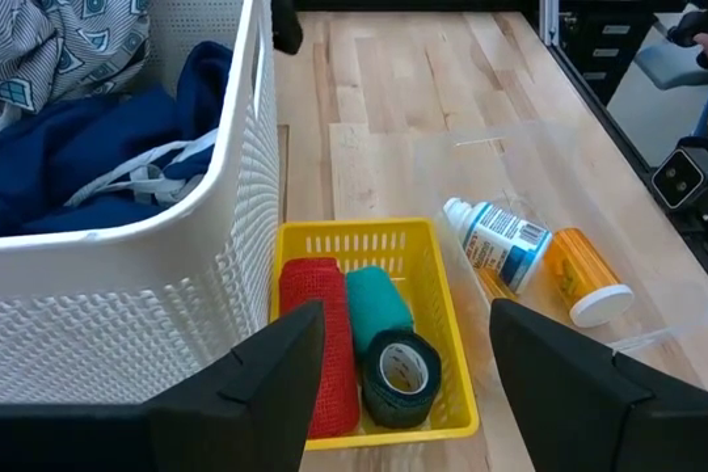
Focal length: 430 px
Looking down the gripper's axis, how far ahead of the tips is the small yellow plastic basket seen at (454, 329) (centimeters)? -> roughly 13.9 centimetres
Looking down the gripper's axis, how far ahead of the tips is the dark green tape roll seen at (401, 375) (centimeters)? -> roughly 12.2 centimetres
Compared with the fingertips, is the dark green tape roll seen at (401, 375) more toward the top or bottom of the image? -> bottom
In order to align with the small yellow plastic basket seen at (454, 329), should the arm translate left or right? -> right
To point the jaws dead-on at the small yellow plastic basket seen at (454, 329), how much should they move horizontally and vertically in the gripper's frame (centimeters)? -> right 4.2 centimetres, down 9.0 centimetres
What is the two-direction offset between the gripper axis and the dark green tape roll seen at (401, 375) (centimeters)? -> right 0.8 centimetres, down 11.2 centimetres
